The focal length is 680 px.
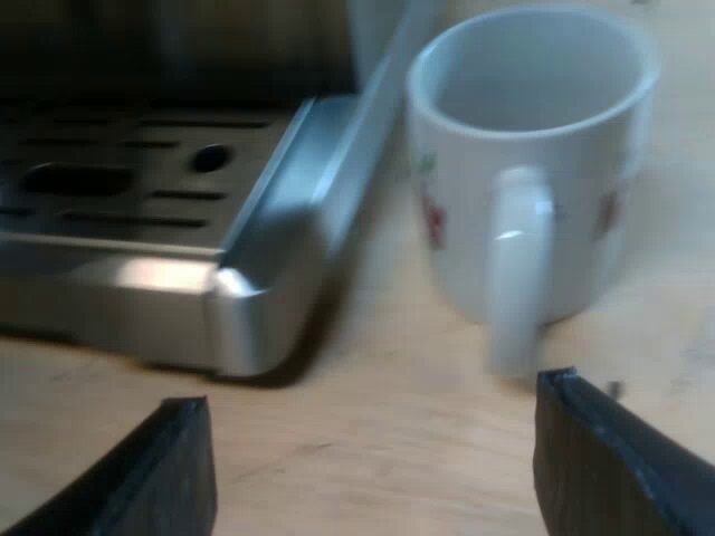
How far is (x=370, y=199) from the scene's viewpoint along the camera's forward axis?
1.149 ft

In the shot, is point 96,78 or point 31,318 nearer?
point 31,318

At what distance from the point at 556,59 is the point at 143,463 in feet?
0.761

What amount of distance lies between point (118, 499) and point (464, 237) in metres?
0.187

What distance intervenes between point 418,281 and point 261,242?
0.265 feet

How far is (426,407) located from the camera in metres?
0.263

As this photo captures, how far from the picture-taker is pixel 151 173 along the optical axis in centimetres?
29.4

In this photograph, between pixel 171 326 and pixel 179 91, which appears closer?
pixel 171 326

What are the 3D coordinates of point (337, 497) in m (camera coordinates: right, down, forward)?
(-0.010, 0.077, 0.242)

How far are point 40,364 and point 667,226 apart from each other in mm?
286

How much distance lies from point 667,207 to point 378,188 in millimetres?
139

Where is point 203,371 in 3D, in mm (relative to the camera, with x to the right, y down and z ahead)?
(-69, 38, 289)

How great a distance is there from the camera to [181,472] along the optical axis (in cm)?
10.1

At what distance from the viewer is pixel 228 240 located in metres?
0.257

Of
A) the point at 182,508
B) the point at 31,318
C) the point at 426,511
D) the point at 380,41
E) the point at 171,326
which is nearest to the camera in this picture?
the point at 182,508

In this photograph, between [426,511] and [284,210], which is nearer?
[426,511]

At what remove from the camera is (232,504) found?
0.246 meters

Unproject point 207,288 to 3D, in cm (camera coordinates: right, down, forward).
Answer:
(-5.8, 0.3, 24.7)

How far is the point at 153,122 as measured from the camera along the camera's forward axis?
32.3 centimetres

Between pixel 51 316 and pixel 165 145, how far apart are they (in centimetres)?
8.9

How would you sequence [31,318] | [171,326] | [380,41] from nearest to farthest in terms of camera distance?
[171,326] < [31,318] < [380,41]

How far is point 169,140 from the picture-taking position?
311 millimetres

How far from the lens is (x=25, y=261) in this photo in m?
0.272
